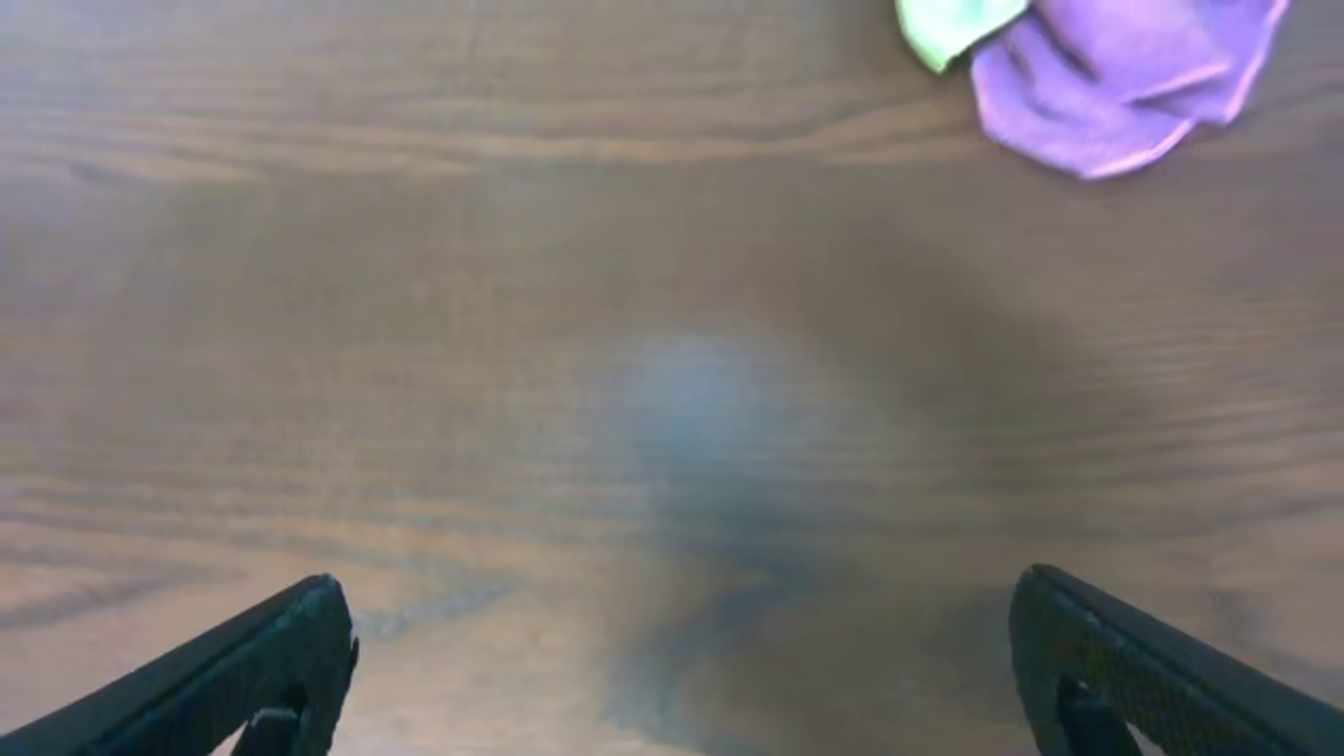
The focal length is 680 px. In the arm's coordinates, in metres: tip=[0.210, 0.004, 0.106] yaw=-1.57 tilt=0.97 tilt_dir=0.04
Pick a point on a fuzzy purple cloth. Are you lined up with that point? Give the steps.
Fuzzy purple cloth: pixel (1103, 74)
Going straight down, the gripper lands at: (687, 707)
Error right in the image ≈ 0.172 m
Error up in the image ≈ 0.230 m
Image right, in the arm's axes = (cos(yaw), sin(yaw)) = (cos(-1.57), sin(-1.57)) = (0.001, -1.000)
Image up, in the arm's axes = (-sin(yaw), cos(yaw)) = (1.000, 0.001)
Move = error right × image right + error up × image up = 0.172 × (0.001, -1.000) + 0.230 × (1.000, 0.001) = (0.230, -0.172) m
Goal = tip + move = (0.210, 0.004) + (0.230, -0.172) = (0.440, -0.168) m
Length of the move = √(0.230² + (-0.172)²) = 0.287 m
Lined up (within 0.02 m)? 0.287 ≥ 0.02, so no
